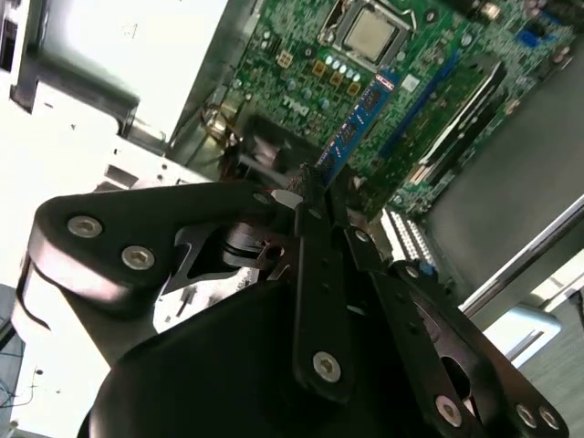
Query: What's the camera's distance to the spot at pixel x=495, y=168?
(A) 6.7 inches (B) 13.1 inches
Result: B
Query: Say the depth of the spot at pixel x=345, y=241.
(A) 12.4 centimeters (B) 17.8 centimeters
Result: A
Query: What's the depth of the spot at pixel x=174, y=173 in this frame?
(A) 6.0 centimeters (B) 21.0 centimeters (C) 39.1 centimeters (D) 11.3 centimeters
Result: B
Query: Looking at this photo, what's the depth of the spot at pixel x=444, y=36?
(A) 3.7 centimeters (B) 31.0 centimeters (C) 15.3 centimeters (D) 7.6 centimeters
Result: B
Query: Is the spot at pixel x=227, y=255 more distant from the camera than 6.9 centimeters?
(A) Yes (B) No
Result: A
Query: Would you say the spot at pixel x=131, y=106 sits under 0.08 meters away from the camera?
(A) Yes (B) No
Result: B
